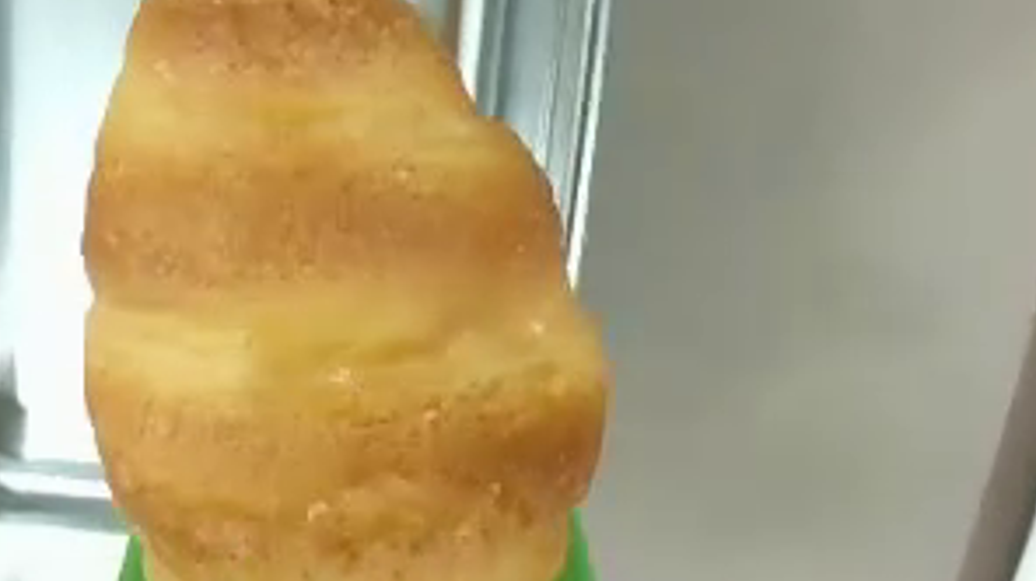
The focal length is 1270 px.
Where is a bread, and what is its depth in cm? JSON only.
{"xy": [344, 362], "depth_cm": 10.4}
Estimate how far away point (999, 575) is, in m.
0.28
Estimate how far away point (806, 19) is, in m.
0.24
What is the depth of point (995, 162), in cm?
25.0
